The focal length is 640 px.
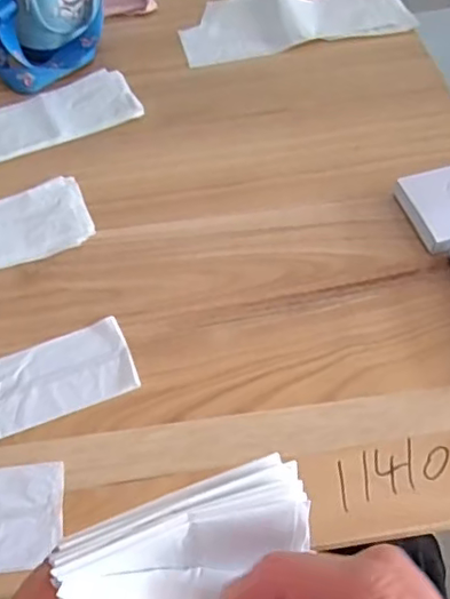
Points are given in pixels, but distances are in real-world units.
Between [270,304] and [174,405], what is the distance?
0.405 ft

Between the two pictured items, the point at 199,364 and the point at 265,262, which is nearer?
the point at 199,364

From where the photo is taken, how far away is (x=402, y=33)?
78.3 centimetres

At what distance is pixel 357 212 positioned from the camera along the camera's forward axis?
0.615 meters

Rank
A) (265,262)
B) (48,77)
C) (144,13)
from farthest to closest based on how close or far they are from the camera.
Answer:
(144,13) → (48,77) → (265,262)

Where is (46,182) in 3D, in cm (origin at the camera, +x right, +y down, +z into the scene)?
(-17.9, -11.7, 64.9)

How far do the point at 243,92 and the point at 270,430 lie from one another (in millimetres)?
407

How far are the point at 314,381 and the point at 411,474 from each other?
0.333 ft

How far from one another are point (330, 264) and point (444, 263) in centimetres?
10.0

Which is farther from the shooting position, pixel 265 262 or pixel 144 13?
pixel 144 13

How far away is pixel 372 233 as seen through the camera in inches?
23.59

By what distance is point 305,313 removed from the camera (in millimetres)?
542

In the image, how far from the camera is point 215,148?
66.6 cm

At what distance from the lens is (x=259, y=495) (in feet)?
0.629

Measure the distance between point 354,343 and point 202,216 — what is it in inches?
7.60

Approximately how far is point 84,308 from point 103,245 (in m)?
0.072

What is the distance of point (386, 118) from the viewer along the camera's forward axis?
0.677 m

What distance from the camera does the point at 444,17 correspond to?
0.925 metres

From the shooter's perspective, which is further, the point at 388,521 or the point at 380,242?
the point at 380,242

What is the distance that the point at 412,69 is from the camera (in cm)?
72.4

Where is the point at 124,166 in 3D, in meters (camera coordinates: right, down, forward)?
(-0.103, -0.135, 0.661)

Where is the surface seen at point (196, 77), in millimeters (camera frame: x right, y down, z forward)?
(-33, -254, 752)

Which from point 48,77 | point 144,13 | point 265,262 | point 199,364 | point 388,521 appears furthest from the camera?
point 144,13
